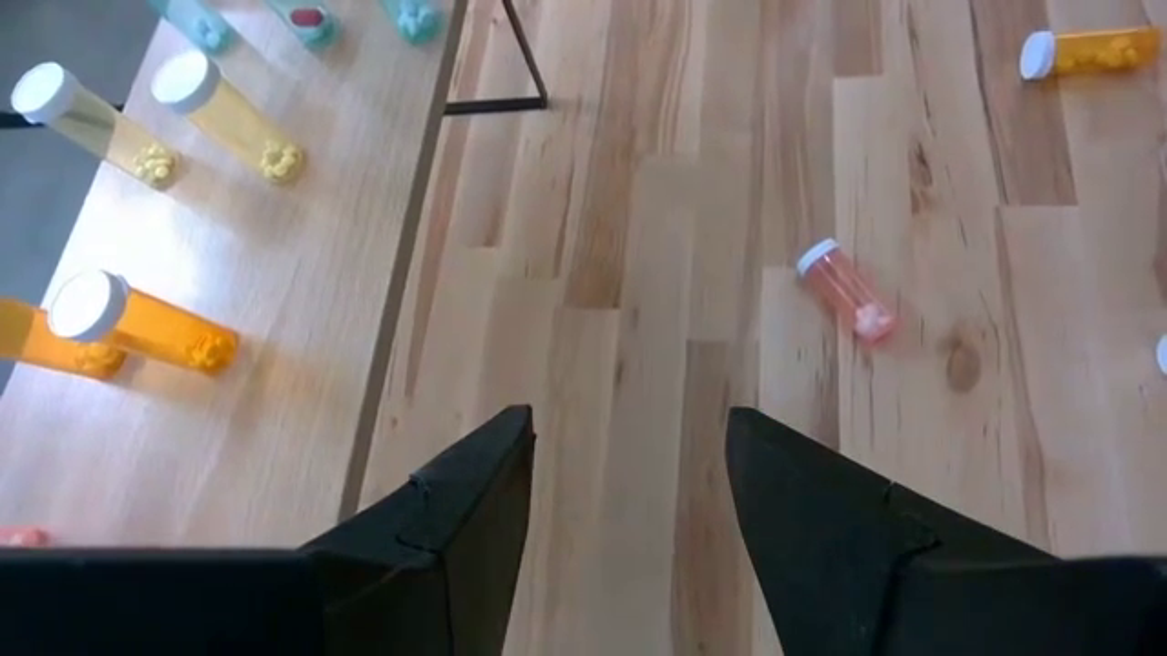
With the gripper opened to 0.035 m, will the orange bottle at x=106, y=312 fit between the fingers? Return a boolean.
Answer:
True
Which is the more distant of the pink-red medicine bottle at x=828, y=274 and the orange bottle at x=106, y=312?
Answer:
The pink-red medicine bottle.
